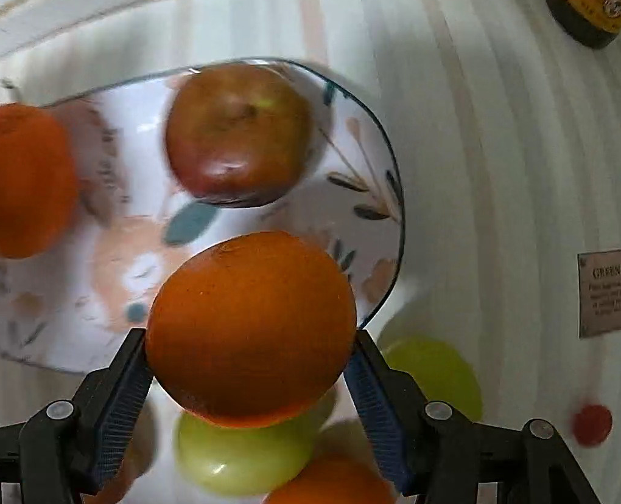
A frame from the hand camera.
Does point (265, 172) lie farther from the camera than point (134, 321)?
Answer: no
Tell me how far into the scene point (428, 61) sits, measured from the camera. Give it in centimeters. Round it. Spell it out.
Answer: nineteen centimetres
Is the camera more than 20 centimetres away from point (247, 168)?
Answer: no
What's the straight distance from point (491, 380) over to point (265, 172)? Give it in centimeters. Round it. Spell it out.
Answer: sixteen centimetres
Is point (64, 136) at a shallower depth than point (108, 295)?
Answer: yes
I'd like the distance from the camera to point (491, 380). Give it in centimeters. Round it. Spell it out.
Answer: eighteen centimetres
